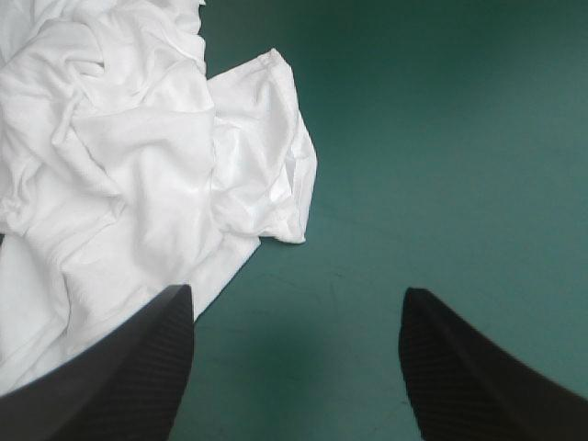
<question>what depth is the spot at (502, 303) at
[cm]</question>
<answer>34.5</answer>
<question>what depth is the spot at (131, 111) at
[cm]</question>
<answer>32.1</answer>
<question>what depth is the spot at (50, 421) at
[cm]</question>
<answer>6.2</answer>
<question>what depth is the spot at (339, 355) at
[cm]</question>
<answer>32.8</answer>
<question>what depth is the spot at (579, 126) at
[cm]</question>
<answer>39.1</answer>
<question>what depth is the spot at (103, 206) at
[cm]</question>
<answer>32.2</answer>
